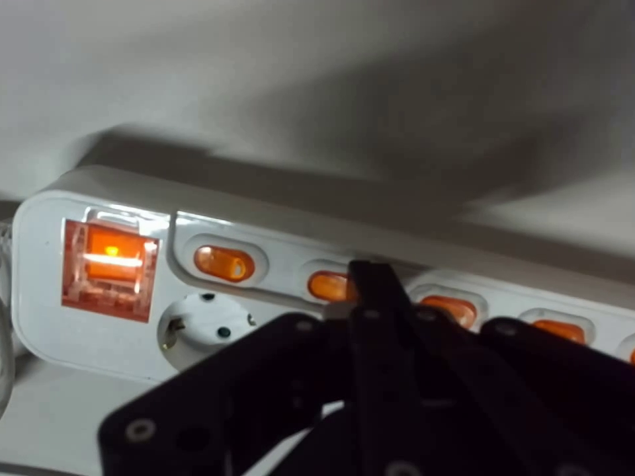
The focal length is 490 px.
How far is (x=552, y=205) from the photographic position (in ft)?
0.672

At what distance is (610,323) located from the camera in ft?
0.588

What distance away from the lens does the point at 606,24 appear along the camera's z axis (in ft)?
0.587

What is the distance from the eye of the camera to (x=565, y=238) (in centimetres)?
21.1

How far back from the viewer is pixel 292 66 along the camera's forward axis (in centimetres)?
18.0

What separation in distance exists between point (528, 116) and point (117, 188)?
155 mm

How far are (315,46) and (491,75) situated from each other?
6.6cm

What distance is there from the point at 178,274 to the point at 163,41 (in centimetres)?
8.6

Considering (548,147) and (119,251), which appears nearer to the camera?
(119,251)

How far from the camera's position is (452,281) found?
17.2cm

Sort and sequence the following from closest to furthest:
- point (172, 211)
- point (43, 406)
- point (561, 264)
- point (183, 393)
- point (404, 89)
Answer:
point (183, 393)
point (172, 211)
point (404, 89)
point (561, 264)
point (43, 406)

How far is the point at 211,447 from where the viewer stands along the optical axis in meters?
0.085

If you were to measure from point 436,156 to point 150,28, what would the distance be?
118 millimetres

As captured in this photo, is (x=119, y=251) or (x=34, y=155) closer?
(x=119, y=251)

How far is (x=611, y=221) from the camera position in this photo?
208 mm

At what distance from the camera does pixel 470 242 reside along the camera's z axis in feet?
0.689

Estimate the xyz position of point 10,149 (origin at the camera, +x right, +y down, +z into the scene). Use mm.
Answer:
(-124, -36, 188)

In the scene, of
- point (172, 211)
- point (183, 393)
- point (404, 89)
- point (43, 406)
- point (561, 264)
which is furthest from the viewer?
point (43, 406)

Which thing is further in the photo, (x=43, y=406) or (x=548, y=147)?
(x=43, y=406)

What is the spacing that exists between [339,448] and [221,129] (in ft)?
0.450

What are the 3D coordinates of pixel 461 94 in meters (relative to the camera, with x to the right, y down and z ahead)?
(0.054, -0.054, 0.187)

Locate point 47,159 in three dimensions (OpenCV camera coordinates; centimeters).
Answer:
(-11.0, -3.2, 19.1)

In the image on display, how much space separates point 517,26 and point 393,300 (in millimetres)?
112
